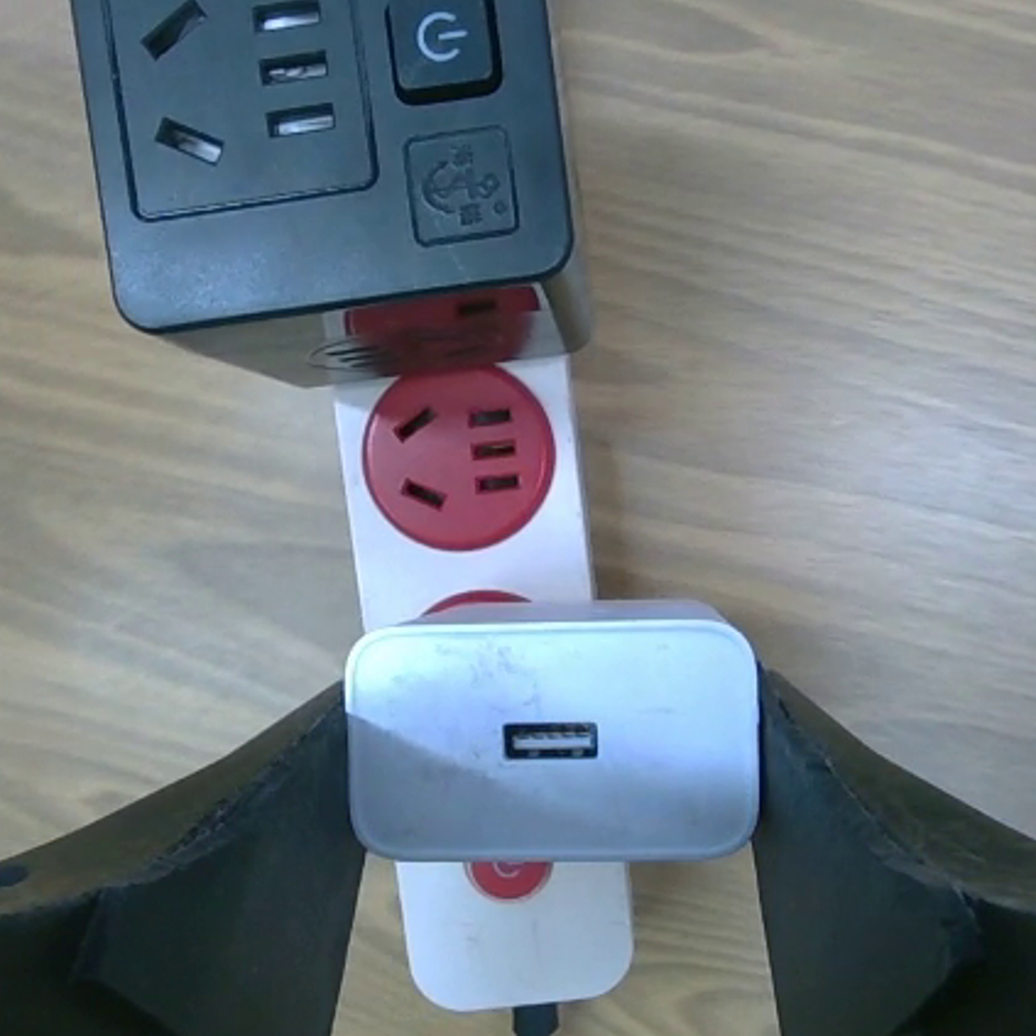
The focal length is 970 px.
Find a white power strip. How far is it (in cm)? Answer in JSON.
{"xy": [500, 936], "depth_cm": 19.1}
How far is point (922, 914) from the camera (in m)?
0.065
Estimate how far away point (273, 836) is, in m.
0.099
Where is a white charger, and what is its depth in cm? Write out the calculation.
Pixel: (522, 733)
Endpoints: (351, 732), (758, 732)
Span in pixels = 758 - 351 = 407 px
Real span ~ 5.3 cm
Depth = focal length * real span / span in pixels = 970 * 5.3 / 407 = 12.6 cm
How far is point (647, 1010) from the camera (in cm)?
22.4
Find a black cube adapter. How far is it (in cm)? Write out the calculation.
Pixel: (336, 172)
Endpoints: (102, 191), (564, 133)
Span in pixels = sqrt((564 - 102)**2 + (191 - 133)**2) = 466 px
Real span ~ 5.8 cm
Depth = focal length * real span / span in pixels = 970 * 5.8 / 466 = 12.1 cm
